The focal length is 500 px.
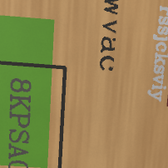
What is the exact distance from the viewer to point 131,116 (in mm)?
244

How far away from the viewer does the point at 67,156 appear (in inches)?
9.97

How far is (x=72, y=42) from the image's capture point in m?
0.23

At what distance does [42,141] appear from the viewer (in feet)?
0.82

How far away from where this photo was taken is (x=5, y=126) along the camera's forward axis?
0.823 feet
